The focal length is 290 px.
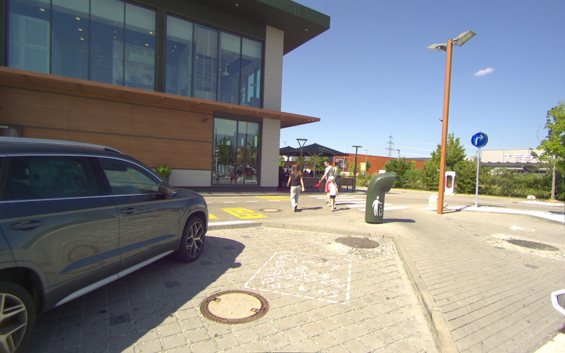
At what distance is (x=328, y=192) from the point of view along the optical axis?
1026cm

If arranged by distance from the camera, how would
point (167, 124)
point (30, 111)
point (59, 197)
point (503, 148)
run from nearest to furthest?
point (59, 197) → point (30, 111) → point (167, 124) → point (503, 148)

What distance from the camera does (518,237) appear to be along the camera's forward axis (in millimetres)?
6716

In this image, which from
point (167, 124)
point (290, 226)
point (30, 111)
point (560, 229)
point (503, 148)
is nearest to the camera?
point (290, 226)

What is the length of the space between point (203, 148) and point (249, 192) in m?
3.07

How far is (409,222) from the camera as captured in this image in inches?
316

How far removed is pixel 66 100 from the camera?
1127 cm

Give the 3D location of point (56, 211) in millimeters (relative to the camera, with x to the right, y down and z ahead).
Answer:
(-1860, 257, 2359)

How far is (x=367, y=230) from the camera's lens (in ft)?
21.6

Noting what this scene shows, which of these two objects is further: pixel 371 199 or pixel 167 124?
pixel 167 124

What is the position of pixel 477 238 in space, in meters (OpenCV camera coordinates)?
(4.44, 1.31, 6.66)

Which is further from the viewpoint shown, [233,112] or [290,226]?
[233,112]

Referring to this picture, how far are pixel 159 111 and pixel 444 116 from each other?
11.6 m

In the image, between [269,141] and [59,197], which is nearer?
[59,197]

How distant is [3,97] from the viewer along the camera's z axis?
10329mm

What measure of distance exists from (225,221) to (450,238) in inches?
198

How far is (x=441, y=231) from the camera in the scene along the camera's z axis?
7032mm

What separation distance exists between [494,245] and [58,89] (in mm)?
14750

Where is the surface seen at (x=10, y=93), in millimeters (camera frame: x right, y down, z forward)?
(-9846, -2927, 10417)

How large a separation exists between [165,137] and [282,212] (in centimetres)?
728

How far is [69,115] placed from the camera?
1132 cm

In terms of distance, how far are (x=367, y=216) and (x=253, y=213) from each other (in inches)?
133

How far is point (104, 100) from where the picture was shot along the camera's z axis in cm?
1188
